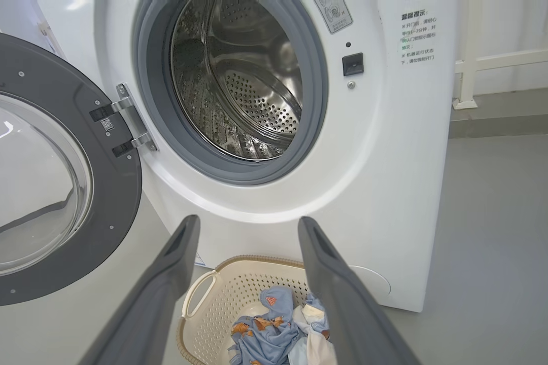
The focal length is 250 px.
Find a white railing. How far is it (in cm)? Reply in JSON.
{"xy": [473, 64], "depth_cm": 81.5}
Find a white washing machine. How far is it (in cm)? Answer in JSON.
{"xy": [290, 92], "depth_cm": 65.6}
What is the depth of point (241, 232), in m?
0.53
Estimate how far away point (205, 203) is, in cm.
53.9
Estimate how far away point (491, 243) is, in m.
0.53
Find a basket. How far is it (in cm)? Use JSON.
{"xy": [247, 274], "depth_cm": 54.4}
